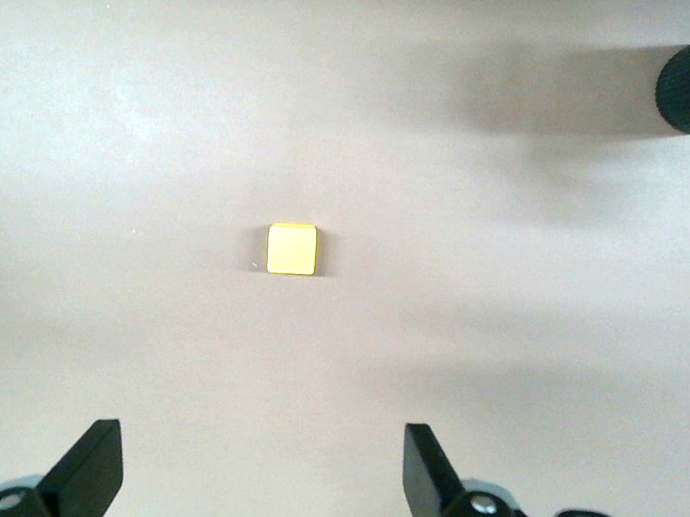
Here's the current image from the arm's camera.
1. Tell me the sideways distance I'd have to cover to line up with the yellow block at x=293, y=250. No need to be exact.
Looks like 0.01 m to the right.
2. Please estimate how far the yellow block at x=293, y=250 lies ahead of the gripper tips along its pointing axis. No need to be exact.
The yellow block at x=293, y=250 is 0.35 m ahead.
